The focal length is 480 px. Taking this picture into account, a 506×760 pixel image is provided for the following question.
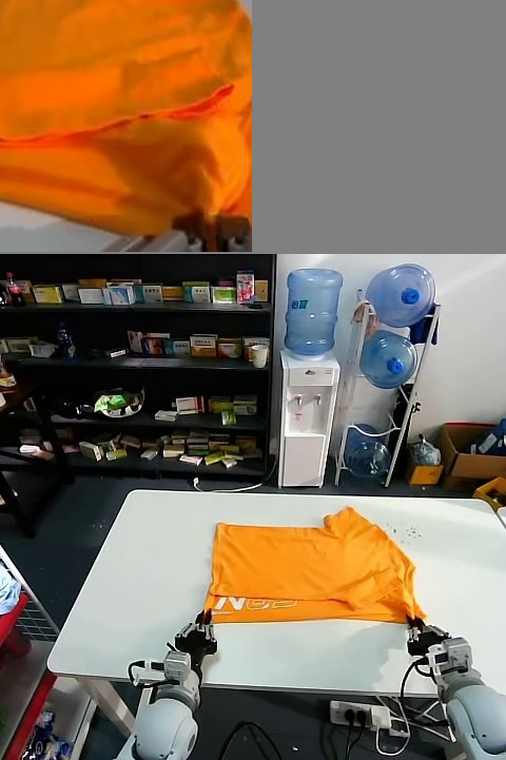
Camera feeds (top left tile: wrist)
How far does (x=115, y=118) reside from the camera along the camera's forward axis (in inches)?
10.80

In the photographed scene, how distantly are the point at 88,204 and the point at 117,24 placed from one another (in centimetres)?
18.0

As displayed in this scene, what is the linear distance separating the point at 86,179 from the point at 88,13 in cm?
18.9

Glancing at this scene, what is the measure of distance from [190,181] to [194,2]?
0.228m

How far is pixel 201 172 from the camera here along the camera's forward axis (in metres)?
0.243

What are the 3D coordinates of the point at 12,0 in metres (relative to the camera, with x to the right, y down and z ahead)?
(-0.089, -0.100, 0.394)

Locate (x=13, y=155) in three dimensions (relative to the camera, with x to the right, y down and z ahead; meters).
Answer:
(-0.054, 0.014, 0.247)

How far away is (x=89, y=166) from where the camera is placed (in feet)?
0.809

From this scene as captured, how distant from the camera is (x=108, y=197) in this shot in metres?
0.256

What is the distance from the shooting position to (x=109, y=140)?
0.841 ft

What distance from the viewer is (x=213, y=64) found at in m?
0.337

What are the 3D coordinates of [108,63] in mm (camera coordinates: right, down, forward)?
(-10, -42, 325)

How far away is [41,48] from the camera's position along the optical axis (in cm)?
34.0

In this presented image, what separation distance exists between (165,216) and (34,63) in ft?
0.462

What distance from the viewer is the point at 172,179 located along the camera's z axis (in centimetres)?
25.3

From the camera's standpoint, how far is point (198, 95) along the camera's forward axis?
299 mm
